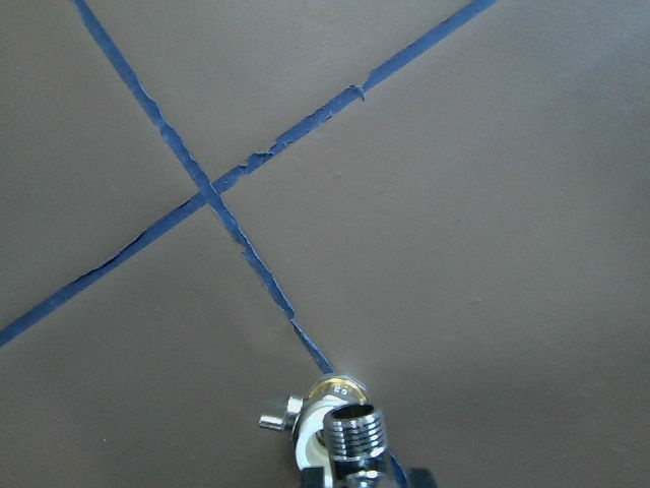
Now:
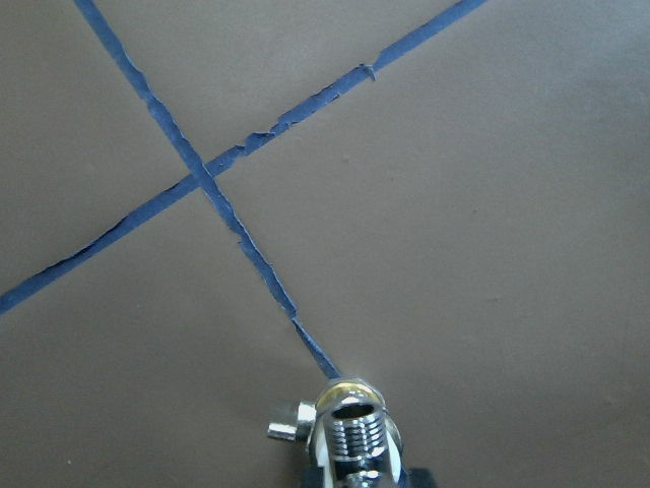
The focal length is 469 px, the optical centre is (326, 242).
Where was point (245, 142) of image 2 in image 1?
[246, 162]
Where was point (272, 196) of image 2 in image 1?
[272, 210]
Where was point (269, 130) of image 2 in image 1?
[268, 150]
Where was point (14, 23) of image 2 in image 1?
[44, 61]
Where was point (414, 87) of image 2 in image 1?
[402, 105]
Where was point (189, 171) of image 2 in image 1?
[198, 189]
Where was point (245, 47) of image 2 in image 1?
[245, 73]
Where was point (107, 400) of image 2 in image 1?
[133, 390]
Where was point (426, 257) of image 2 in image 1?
[412, 264]
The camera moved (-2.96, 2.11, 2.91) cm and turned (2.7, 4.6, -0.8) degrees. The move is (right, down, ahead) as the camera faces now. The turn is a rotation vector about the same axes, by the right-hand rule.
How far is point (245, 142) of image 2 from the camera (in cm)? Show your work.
Same point in image 1: (246, 162)
Lens distortion: small
Corrected for the turn = (246, 162) rotated by (-2.7, -4.6, 0.8) degrees = (208, 182)
Disparity in y = 182 − 142 = 40 px
Pixels from centre = 182 − 242 = -60 px
Depth = (focal length × move down − pixels from centre × move ahead) ÷ disparity = (469 × 2.11 − (-60) × 2.91) ÷ 40 = (989.59 − (-174.6)) ÷ 40 = 1164.19 ÷ 40 = 29.1 cm
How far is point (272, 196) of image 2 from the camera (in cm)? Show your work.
Same point in image 1: (272, 210)
Lens distortion: small
Corrected for the turn = (272, 210) rotated by (-2.7, -4.6, 0.8) degrees = (234, 231)
Disparity in x = 234 − 272 = -38 px
Pixels from centre = 234 − 326 = -92 px
Depth = (focal length × move right − pixels from centre × move ahead) ÷ disparity = (469 × (-2.96) − (-92) × 2.91) ÷ (-38) = (-1388.24 − (-267.72)) ÷ (-38) = -1120.52 ÷ (-38) = 29.5 cm
